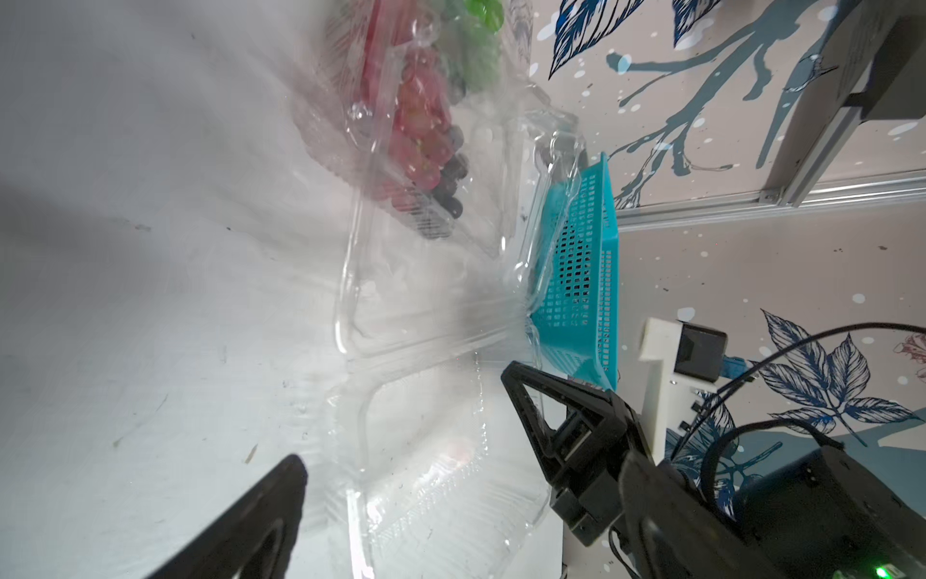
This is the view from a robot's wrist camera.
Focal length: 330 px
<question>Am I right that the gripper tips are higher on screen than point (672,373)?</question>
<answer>no</answer>
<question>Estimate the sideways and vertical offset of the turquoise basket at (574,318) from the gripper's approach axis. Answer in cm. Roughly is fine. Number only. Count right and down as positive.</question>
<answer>(16, 16)</answer>
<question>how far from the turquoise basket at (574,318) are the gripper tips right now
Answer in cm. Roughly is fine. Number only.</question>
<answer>40</answer>
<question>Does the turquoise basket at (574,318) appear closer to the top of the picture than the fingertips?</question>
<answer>yes</answer>
